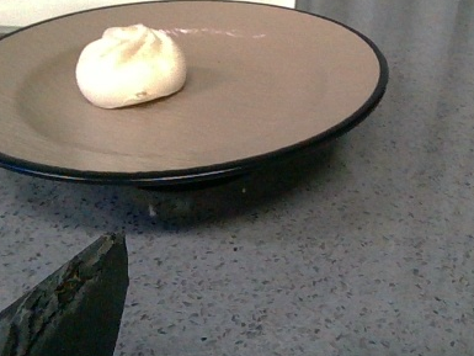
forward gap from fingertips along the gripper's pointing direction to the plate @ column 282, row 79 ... 7.7 inches
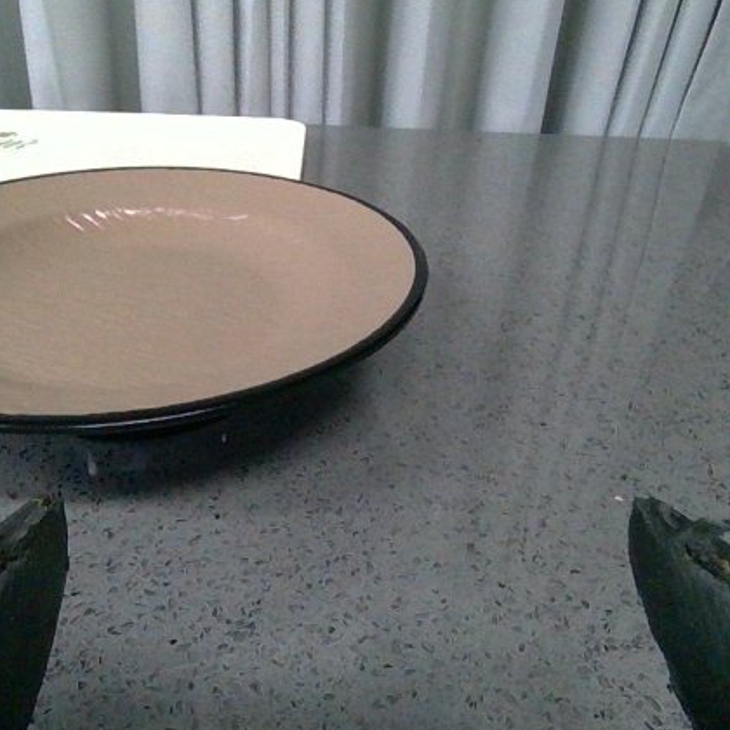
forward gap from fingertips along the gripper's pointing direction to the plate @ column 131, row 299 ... 7.3 inches
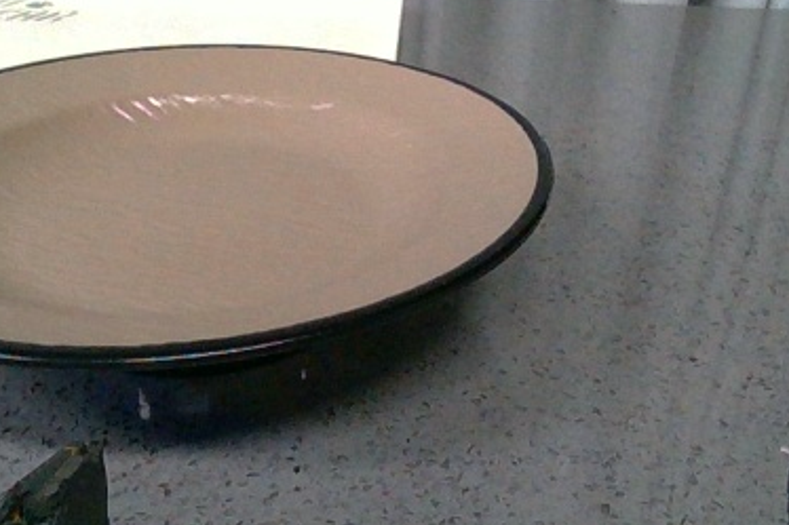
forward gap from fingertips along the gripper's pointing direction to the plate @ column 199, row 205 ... 7.2 inches
